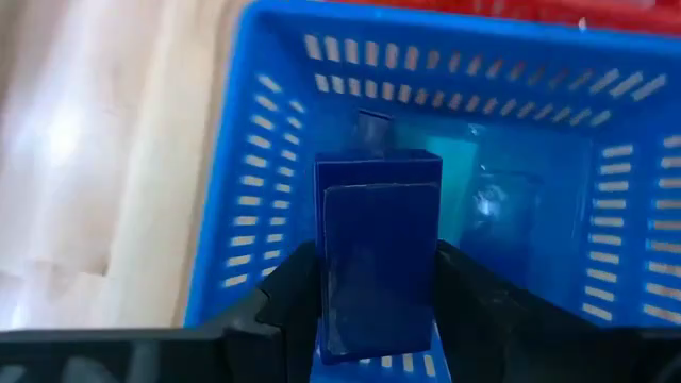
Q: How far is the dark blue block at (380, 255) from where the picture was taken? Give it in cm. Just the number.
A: 9
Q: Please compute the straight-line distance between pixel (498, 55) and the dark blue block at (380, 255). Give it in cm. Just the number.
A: 7
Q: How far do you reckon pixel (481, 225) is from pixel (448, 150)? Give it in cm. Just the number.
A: 4
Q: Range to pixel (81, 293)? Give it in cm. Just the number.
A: 17
